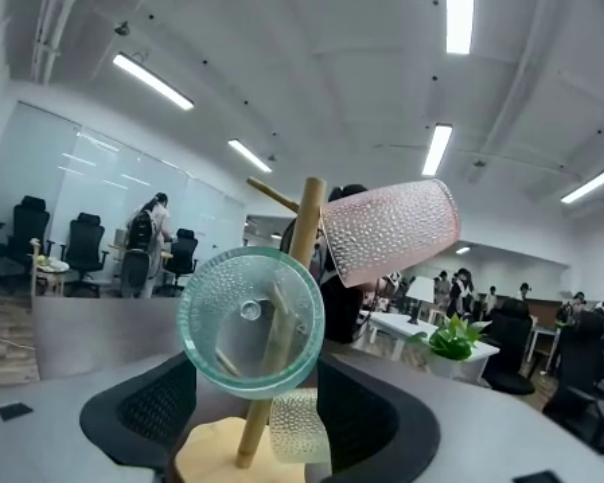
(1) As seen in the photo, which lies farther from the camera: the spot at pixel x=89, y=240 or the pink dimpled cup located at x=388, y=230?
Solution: The spot at pixel x=89, y=240, it's more distant.
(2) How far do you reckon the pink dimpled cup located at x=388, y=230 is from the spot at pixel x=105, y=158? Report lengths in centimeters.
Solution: About 405.9 cm.
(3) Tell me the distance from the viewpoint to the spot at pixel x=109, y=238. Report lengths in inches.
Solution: The spot at pixel x=109, y=238 sits about 96.7 in away.
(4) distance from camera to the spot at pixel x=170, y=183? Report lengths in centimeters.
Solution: The camera is 336.8 cm from the spot at pixel x=170, y=183.
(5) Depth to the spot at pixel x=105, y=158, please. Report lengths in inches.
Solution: Looks like 88.7 in.
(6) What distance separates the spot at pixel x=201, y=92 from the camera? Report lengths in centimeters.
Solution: Depth: 283.8 cm.
